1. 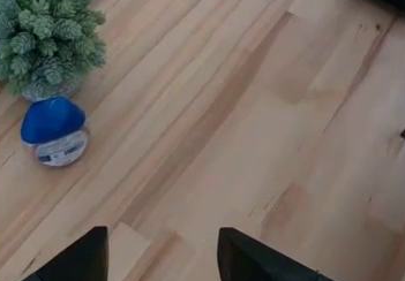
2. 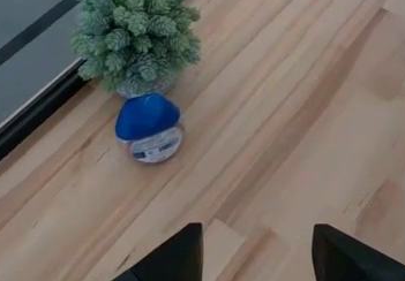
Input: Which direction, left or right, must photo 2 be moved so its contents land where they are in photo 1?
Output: left
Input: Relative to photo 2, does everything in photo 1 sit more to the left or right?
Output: left
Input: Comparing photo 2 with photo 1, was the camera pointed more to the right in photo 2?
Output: no
